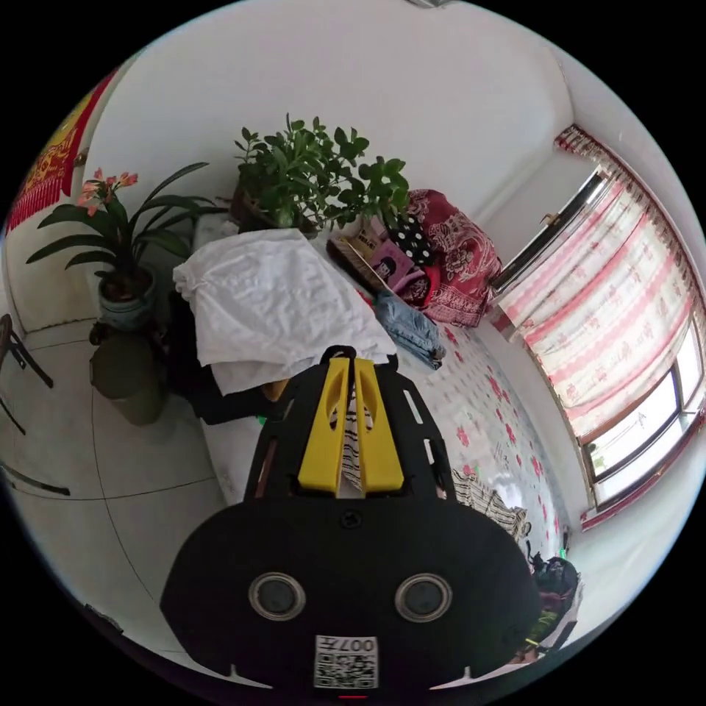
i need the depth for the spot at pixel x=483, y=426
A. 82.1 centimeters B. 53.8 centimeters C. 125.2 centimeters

A.

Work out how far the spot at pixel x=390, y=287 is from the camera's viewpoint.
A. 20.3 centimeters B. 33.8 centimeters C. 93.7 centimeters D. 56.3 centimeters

C.

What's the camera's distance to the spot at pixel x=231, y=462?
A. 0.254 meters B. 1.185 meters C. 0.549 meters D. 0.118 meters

A.

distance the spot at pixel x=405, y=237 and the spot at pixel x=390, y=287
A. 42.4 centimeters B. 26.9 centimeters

B.

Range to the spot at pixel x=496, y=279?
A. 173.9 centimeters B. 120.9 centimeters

B.

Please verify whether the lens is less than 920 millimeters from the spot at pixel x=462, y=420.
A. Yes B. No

A.

